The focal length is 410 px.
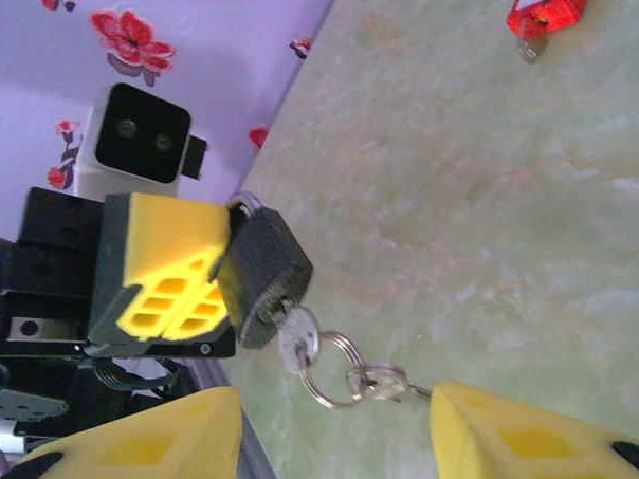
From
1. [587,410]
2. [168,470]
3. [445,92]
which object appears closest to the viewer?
[168,470]

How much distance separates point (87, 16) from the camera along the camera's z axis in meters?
0.588

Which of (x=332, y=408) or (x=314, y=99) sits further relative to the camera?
(x=314, y=99)

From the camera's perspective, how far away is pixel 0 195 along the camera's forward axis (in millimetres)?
592

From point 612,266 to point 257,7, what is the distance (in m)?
0.684

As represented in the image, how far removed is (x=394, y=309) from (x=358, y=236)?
0.085 meters

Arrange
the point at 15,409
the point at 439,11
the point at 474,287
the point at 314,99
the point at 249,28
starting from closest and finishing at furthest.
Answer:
the point at 474,287 < the point at 15,409 < the point at 439,11 < the point at 314,99 < the point at 249,28

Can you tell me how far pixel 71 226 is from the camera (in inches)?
6.96

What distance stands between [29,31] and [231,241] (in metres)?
0.630

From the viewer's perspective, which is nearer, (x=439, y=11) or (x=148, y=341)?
(x=148, y=341)

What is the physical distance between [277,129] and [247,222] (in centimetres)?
52.0

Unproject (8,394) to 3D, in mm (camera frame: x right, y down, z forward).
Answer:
(-186, 93, 247)

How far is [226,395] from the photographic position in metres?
0.082

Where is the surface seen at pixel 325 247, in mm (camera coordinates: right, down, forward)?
(5, 8, 373)

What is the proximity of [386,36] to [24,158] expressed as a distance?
1.732 ft

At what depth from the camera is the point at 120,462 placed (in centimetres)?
6.4

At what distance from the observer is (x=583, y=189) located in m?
0.199

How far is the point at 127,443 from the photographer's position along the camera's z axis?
2.64 inches

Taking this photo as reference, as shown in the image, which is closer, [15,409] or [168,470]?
[168,470]

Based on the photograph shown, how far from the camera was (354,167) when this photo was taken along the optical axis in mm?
388

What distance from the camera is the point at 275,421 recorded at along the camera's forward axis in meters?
0.330

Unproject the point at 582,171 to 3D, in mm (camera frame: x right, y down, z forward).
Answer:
(133, -34, 204)

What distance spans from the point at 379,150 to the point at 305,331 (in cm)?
28.8
